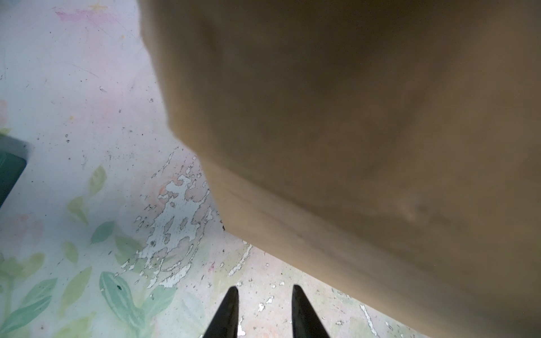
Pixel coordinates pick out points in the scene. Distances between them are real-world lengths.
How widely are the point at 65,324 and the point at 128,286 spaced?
0.209 ft

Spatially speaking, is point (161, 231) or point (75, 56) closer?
point (161, 231)

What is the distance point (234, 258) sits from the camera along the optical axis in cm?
20.7

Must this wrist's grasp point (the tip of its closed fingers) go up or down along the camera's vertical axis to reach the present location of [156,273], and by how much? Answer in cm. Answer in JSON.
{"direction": "down", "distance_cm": 3.6}

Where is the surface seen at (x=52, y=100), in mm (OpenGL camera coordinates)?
(-248, 94, -224)

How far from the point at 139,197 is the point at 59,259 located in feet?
0.306

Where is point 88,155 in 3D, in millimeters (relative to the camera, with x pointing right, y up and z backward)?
(-198, 32, -216)

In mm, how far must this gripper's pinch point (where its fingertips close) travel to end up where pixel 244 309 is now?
128

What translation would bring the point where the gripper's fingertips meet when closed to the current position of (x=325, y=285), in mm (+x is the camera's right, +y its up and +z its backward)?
(71, -54, -117)

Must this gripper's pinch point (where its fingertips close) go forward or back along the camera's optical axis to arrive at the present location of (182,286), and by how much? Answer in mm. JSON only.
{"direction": "forward", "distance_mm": 104}

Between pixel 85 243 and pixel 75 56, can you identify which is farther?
pixel 75 56

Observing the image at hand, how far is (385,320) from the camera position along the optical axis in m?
0.209

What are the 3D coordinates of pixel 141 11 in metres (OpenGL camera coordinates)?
(-0.163, 0.216, -0.254)

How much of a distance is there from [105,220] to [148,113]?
124 mm

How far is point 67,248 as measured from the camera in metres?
0.196

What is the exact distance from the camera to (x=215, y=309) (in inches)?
7.74

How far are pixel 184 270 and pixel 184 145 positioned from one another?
0.430ft

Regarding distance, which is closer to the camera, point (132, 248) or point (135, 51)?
point (132, 248)

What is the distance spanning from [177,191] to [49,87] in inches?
7.72

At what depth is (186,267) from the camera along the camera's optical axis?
20.2cm

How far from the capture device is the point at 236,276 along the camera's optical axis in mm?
204

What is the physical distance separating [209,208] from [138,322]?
12.3 cm

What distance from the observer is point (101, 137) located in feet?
0.724

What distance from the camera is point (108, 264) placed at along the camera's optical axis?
0.196 meters

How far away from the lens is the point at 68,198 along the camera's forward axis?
205 mm
